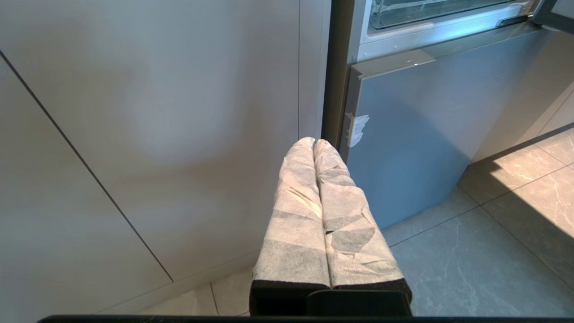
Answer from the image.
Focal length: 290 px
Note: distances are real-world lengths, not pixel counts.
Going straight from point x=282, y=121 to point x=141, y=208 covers 403 mm.
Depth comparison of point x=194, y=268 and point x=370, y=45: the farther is point x=194, y=268.
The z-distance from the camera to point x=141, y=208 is 723 mm.
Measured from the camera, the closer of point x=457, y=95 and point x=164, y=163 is point x=164, y=163.
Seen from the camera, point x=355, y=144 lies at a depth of 752 mm.
